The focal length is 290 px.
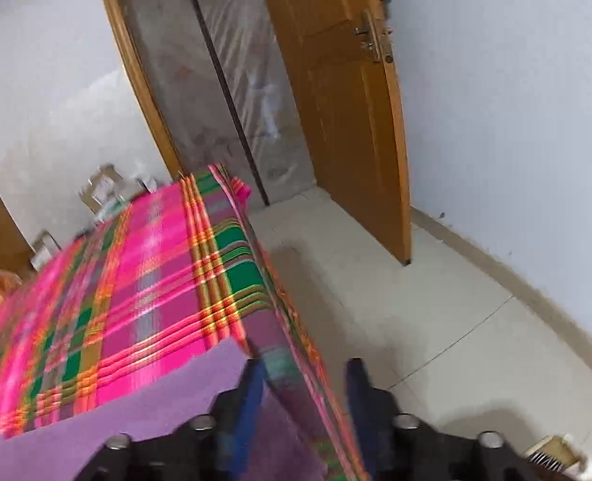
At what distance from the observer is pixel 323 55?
1.062m

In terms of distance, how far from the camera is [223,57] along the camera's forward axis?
1.450 m

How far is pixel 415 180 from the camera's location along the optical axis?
1273mm

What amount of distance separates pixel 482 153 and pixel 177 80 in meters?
1.566

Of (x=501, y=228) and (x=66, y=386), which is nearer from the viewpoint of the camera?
(x=66, y=386)

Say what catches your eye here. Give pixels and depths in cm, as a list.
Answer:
- wooden door (346, 116): 113.9 cm

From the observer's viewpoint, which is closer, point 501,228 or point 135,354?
point 135,354

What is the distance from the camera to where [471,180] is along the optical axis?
92.2 centimetres

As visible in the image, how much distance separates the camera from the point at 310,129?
1.656 metres

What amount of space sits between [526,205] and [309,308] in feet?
2.960

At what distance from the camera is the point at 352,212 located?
1.531 metres

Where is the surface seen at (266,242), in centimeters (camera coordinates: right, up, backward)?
(-16.2, -0.8, -161.5)

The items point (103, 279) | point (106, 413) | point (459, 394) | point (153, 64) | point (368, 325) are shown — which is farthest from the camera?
point (153, 64)

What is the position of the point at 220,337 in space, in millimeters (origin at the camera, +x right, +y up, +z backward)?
(-54, -67, -191)

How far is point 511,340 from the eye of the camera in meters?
0.741

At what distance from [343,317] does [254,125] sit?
1279mm

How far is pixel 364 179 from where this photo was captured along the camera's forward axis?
1.243m

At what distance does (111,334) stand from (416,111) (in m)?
1.225
